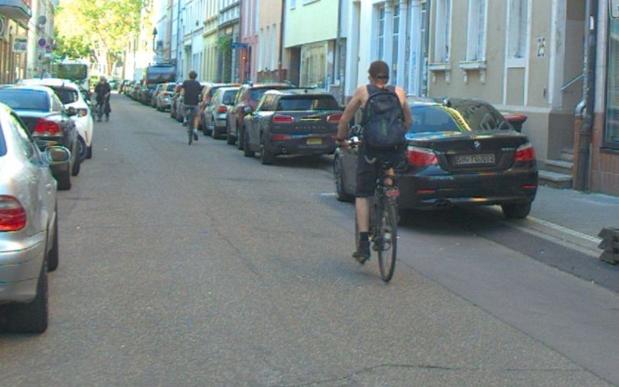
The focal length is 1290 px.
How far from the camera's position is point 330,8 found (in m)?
40.4

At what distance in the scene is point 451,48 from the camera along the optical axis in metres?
27.4

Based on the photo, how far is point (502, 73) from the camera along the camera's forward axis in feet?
78.4

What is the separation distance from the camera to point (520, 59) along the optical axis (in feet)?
74.9

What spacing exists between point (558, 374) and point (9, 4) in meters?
50.1

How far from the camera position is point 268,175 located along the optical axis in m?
22.7

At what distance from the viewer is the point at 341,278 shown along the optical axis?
10865 mm

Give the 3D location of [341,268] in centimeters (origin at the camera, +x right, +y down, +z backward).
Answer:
(28, 63, -1157)

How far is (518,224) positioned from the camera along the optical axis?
15.5 meters

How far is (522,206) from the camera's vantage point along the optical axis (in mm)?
15880

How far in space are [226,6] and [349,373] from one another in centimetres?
6726

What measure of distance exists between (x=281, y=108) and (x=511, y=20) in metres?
5.19

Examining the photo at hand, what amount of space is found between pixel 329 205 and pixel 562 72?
556 centimetres

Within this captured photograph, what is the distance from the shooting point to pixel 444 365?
752 cm

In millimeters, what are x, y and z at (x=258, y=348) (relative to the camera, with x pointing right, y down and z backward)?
(-303, 870, -7753)

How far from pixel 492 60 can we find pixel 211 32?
5596cm

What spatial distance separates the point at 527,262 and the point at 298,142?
42.6 feet

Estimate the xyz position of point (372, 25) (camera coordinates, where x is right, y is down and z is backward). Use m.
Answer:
(1.74, -4.42, -35.35)
